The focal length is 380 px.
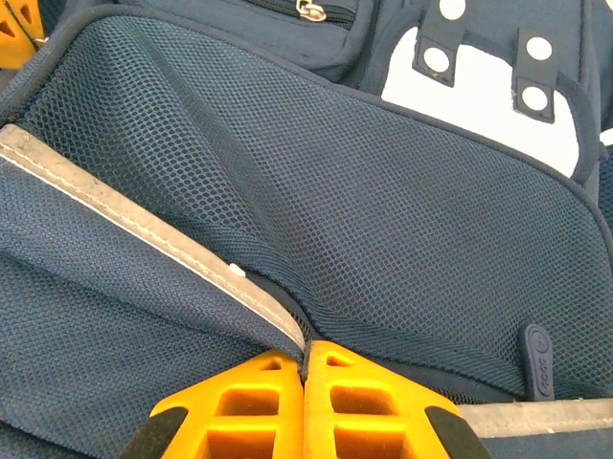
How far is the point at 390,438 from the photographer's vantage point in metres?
0.059

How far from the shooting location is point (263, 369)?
7.7 cm

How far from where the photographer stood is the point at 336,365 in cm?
8.0

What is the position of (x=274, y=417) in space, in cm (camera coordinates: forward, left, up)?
(6.0, 0.6, -3.1)

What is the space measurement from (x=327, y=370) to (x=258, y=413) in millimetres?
16

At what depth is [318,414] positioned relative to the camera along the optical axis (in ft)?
0.199

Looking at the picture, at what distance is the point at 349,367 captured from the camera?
0.252 ft

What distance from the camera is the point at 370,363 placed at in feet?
0.261

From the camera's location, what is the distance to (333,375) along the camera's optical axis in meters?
0.074

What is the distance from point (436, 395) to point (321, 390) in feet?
0.068

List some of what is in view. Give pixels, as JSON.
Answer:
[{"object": "reflective strip", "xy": [144, 225]}]

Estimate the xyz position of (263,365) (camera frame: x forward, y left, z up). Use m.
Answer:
(0.079, 0.009, -0.029)

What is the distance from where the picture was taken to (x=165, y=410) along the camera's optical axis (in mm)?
62
